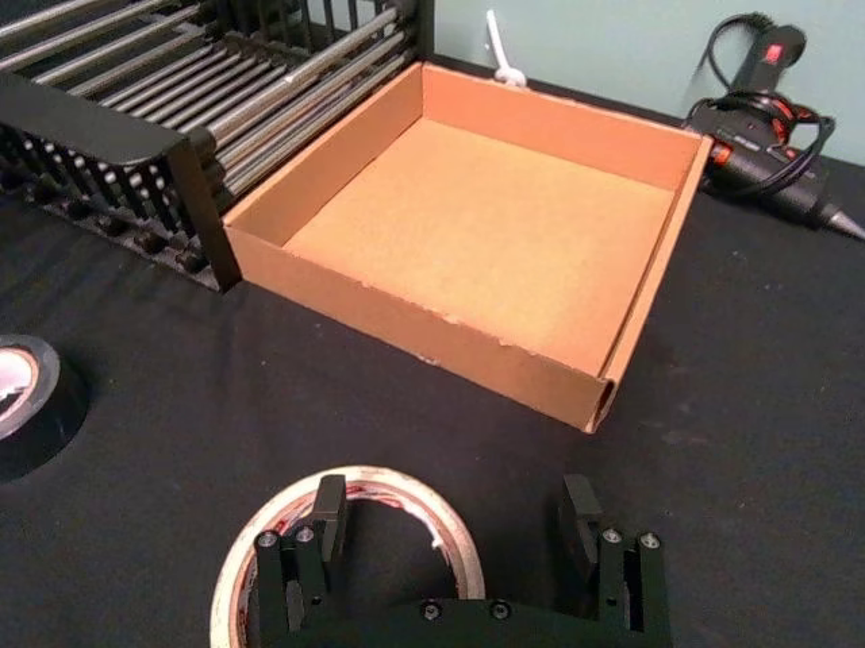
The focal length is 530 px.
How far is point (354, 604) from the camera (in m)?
0.187
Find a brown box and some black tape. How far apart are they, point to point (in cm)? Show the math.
Brown box: pixel (488, 226), depth ≈ 31.5 cm
Black tape: pixel (43, 408), depth ≈ 21.2 cm
Gap in the image plane ≈ 21.0 cm
Depth gap = 31.5 - 21.2 = 10.3 cm
Total distance = √(gap in the image plane² + depth gap²) = √(21.0² + 10.3²) = 23.4 cm
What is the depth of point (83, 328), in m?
0.268
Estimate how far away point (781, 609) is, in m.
0.184
